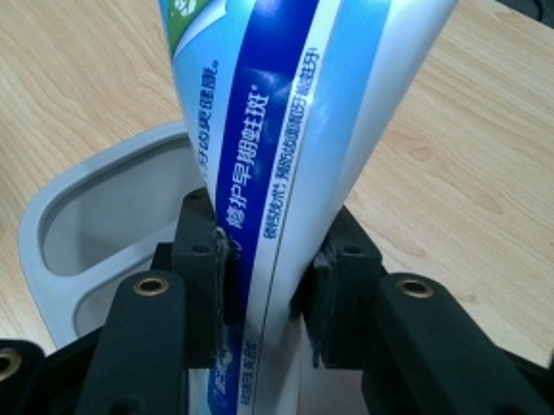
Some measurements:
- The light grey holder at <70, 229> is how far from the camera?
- 12.4 centimetres.
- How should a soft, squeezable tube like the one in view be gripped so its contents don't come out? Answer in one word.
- Gently
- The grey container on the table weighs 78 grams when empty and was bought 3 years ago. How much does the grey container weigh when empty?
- 78 grams
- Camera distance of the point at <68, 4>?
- 34.2 centimetres.
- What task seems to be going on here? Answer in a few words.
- Picking up or placing a toothpaste tube
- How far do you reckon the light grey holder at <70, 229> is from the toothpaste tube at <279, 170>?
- 8.6 centimetres.
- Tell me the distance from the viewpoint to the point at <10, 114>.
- 27.7 centimetres.
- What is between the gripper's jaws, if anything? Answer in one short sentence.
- The gripper is holding a blue and white toothpaste tube.
